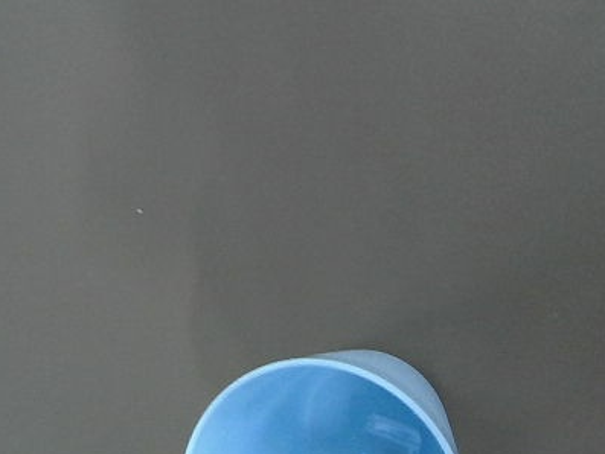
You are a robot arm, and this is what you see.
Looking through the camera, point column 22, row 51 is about 31.2 cm away.
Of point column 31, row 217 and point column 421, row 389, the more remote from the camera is point column 31, row 217.
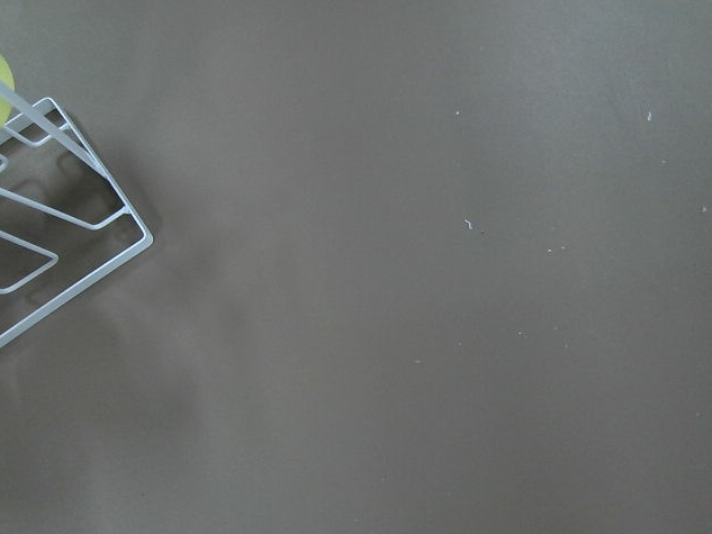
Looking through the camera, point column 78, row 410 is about 35.3 cm away.
